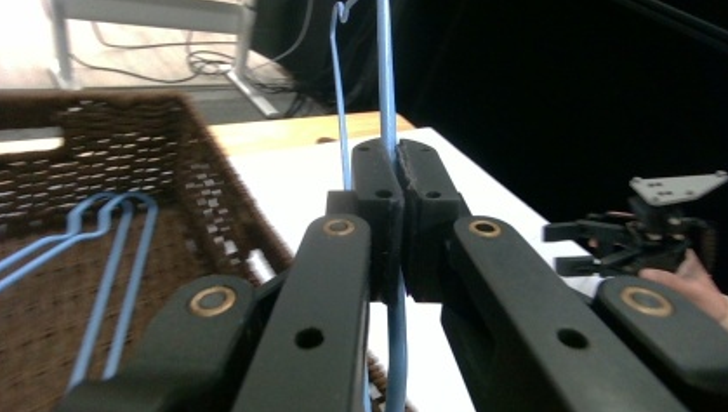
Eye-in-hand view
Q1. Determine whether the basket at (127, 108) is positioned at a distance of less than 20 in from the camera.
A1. Yes.

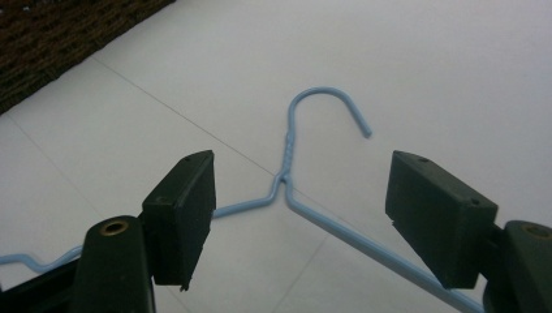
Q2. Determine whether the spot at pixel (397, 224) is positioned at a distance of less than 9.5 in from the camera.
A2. Yes.

